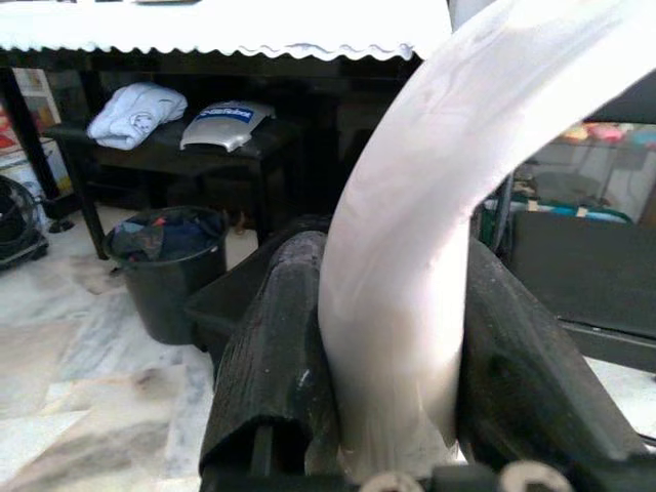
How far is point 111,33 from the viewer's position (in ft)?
3.14

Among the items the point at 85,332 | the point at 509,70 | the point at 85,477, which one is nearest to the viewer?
the point at 509,70

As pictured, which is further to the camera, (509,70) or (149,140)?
(149,140)

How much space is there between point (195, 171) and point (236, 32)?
31.6 centimetres

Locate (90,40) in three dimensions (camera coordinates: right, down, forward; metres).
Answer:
(-0.567, -0.470, 0.983)

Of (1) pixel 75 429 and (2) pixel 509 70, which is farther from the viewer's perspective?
(1) pixel 75 429

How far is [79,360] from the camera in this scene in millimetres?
951

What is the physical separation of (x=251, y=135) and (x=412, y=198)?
91.8 centimetres

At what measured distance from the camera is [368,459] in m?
0.07

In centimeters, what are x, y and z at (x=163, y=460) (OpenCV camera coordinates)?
(-30.7, 41.0, 76.2)

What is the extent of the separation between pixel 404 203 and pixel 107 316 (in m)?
1.18

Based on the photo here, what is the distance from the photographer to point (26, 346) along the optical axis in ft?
3.25

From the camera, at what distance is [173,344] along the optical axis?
3.218 ft

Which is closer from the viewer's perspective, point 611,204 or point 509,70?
point 509,70

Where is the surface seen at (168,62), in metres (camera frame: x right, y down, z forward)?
(-0.371, -0.406, 0.952)

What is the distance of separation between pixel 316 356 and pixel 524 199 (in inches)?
48.16

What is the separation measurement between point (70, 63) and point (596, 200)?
1429 mm

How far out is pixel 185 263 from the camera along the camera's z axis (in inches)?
34.29

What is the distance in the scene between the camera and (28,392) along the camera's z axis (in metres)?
0.89

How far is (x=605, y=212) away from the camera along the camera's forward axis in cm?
109.6

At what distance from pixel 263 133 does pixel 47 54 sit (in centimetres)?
61.6

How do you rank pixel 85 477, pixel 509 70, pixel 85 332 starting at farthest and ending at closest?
pixel 85 332, pixel 85 477, pixel 509 70

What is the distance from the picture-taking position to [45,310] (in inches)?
43.36
